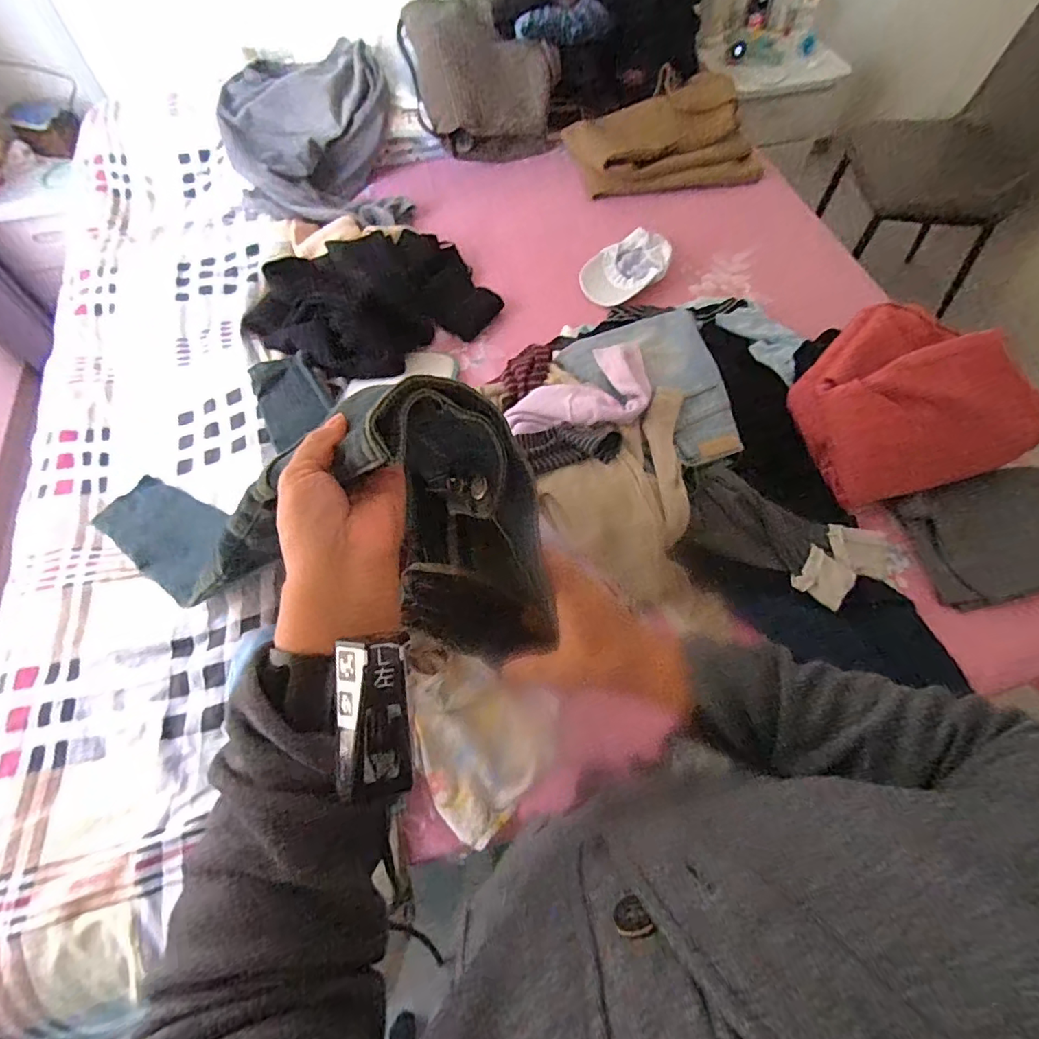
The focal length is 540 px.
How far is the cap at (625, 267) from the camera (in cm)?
128.7
